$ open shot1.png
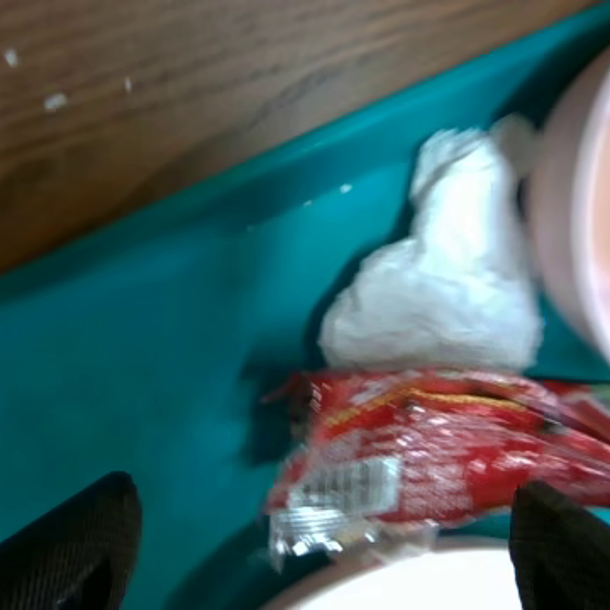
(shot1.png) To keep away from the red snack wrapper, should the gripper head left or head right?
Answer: left
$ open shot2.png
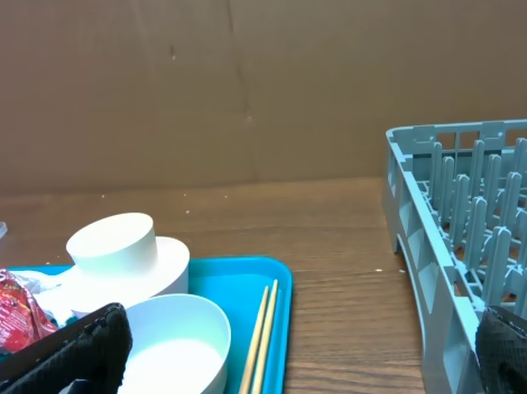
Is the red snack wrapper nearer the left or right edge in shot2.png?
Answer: left
